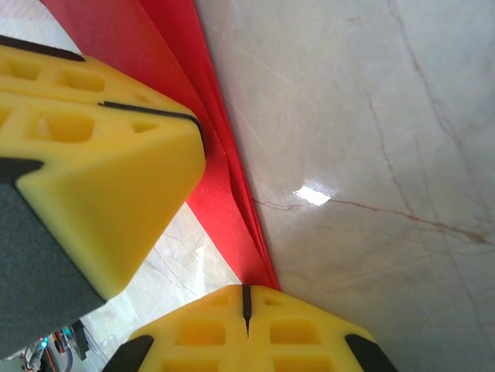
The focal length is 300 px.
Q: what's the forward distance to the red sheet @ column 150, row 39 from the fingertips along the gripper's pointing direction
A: That'd be 23 millimetres.
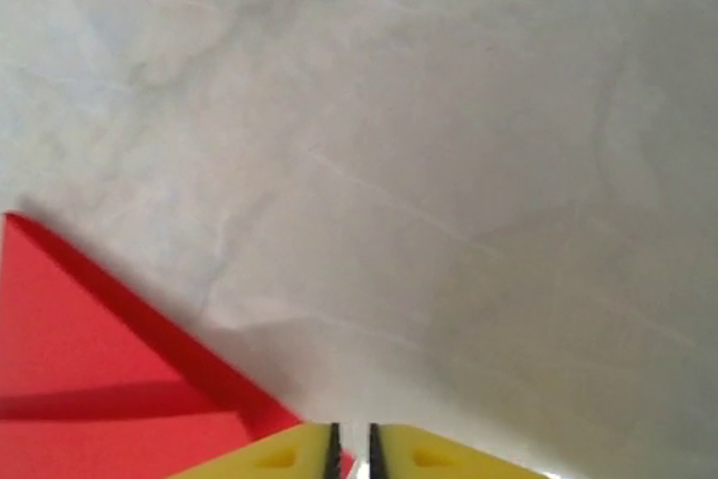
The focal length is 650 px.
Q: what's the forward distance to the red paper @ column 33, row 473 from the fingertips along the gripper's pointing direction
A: That'd be 50 millimetres.
